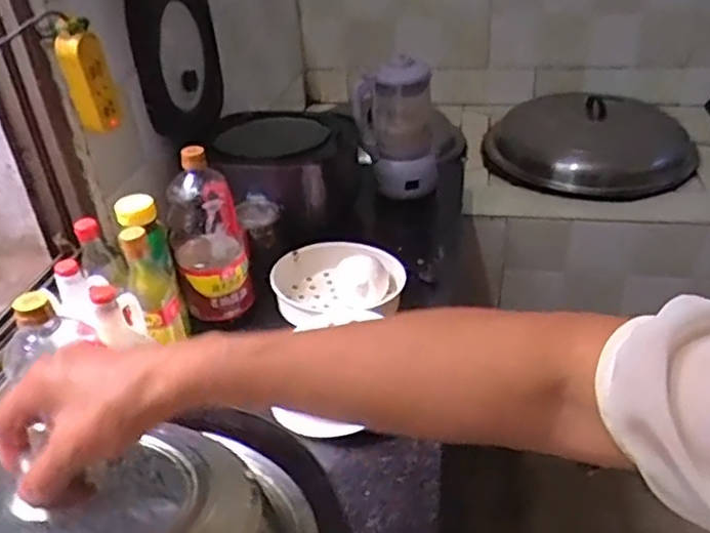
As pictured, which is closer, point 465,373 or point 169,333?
point 465,373

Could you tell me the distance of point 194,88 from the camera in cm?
119.2

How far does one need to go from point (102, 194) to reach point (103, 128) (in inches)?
4.47

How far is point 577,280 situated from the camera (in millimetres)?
1537

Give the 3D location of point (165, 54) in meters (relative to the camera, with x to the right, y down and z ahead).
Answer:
(-0.312, -0.349, 1.109)

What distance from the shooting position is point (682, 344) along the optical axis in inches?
11.92

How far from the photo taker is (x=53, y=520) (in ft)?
1.332

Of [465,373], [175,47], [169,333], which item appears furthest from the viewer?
[175,47]

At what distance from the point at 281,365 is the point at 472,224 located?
1.175 m

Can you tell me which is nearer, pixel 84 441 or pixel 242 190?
pixel 84 441

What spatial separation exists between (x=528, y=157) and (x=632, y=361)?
50.42 inches

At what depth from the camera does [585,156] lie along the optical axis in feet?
4.871

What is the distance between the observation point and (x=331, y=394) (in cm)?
37.4

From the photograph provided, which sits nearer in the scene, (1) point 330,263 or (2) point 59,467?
(2) point 59,467

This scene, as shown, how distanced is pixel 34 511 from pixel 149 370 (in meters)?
0.121

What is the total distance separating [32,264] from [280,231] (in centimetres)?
39.9

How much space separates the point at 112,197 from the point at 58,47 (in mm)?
235

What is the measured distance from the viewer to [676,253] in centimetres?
146.2

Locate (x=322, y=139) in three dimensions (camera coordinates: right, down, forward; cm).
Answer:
(-6.3, -24.5, 128.6)

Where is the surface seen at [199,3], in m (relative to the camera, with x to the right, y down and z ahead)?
(-0.270, -0.457, 1.166)

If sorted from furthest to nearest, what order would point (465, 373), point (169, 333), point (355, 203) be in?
point (355, 203) → point (169, 333) → point (465, 373)

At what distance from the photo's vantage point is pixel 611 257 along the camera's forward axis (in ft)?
4.871

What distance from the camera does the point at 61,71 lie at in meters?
0.897
